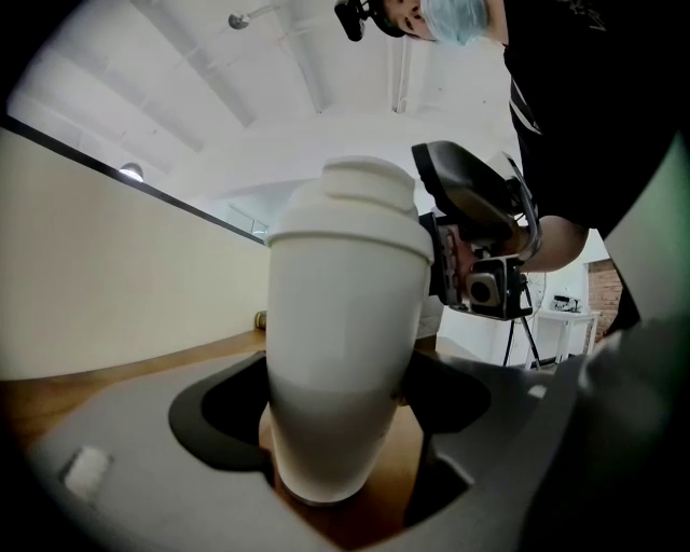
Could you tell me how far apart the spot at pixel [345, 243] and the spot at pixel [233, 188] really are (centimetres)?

289.7 centimetres

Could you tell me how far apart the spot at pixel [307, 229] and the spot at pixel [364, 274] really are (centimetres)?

2.9 centimetres

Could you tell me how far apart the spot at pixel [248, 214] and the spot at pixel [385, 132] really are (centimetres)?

330.2 centimetres

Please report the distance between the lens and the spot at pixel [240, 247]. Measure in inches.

14.9 inches

